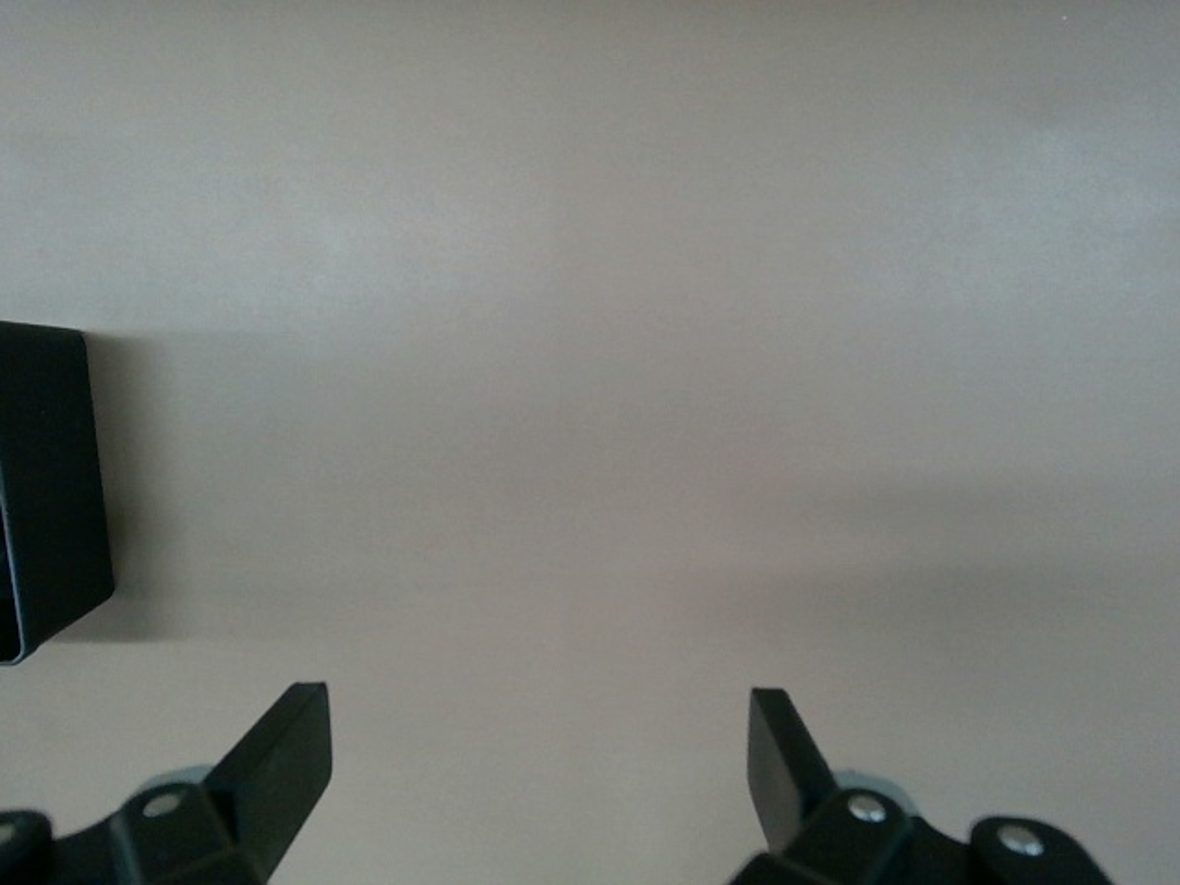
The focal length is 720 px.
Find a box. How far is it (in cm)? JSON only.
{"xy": [48, 491], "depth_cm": 50.5}
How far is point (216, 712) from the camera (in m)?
0.60
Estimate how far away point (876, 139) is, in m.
0.51
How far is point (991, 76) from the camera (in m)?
0.50
